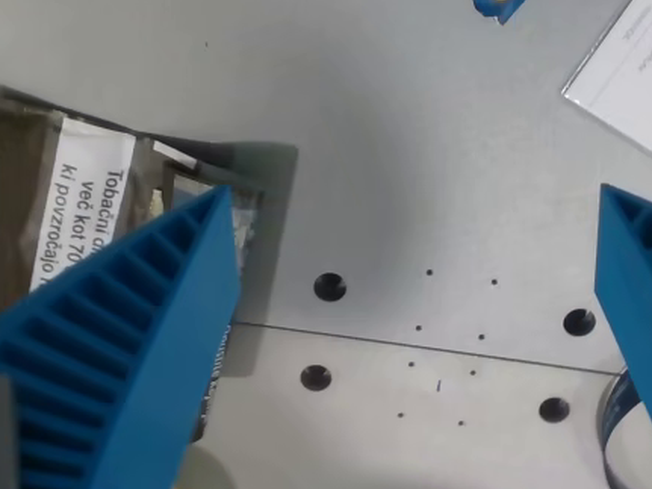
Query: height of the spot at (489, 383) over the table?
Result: 0.0 centimeters
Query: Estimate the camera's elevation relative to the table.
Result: 43.5 centimeters
